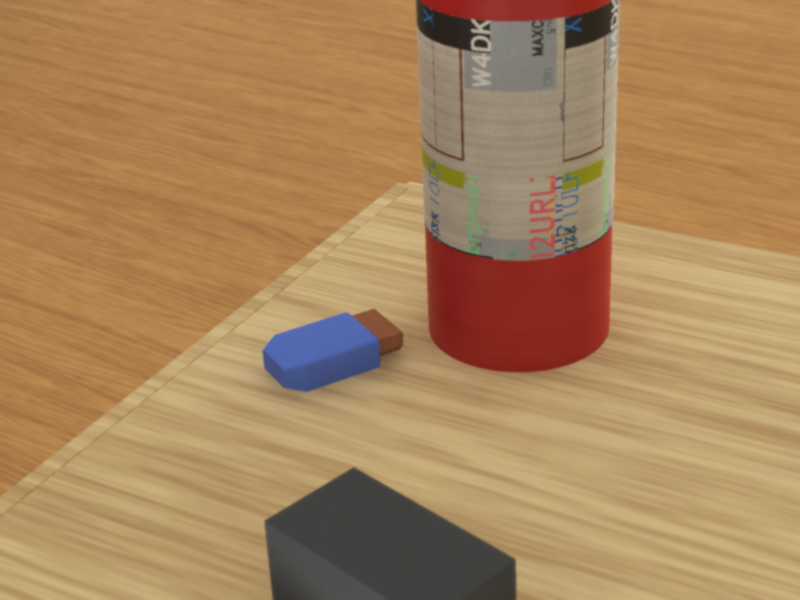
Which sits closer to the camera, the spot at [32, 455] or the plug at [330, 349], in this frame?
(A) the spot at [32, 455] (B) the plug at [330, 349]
B

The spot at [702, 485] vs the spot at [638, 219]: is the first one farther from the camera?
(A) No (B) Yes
A

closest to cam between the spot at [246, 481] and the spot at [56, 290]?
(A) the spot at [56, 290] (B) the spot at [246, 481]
B

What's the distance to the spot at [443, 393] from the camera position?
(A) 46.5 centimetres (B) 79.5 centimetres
A

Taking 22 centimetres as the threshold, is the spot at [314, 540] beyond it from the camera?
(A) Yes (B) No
A

